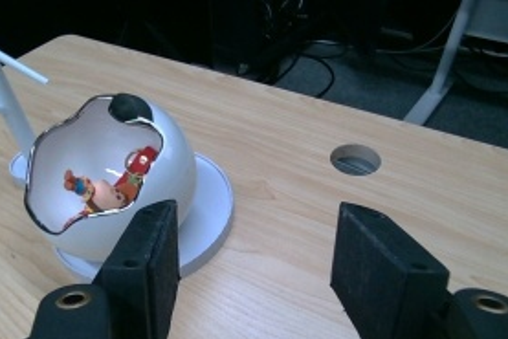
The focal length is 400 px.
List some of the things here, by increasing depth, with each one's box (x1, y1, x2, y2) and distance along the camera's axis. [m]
small red figurine: [64, 147, 158, 229], 0.303 m
white round plate: [55, 154, 233, 282], 0.344 m

